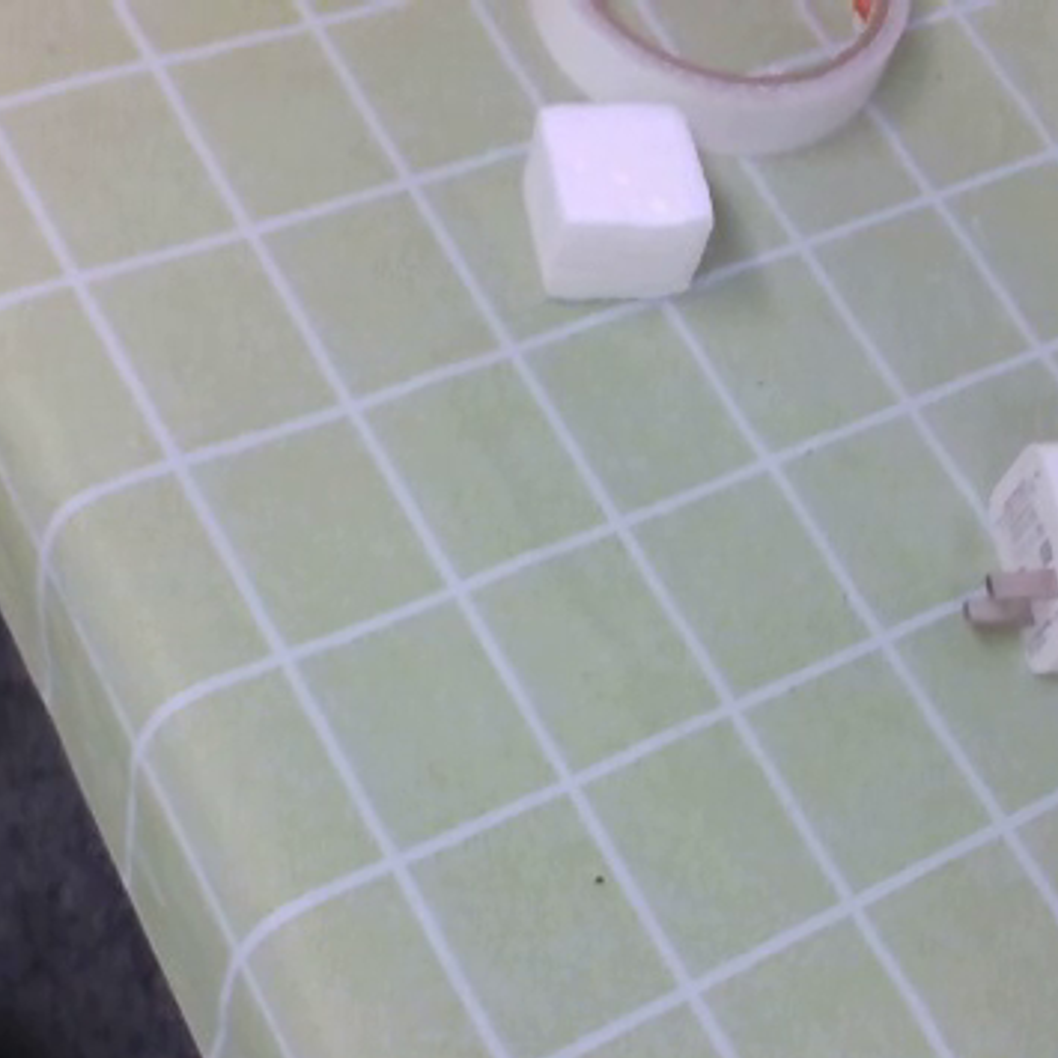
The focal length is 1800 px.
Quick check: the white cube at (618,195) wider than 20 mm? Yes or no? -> yes
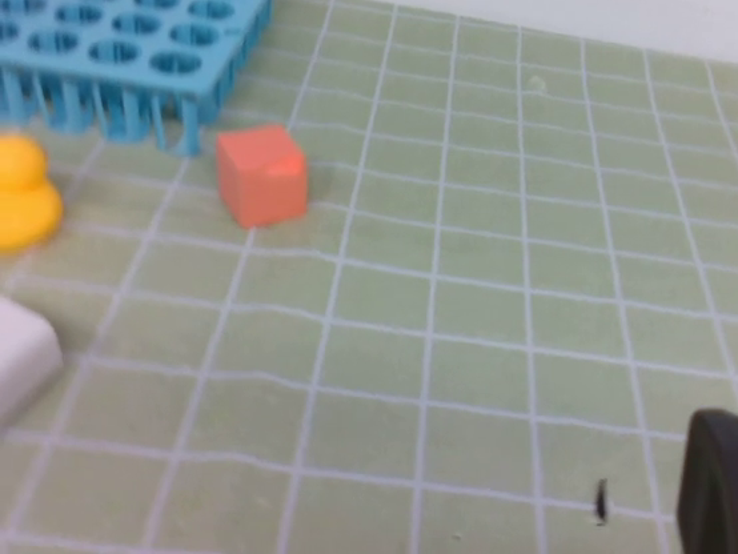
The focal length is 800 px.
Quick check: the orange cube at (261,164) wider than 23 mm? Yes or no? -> yes
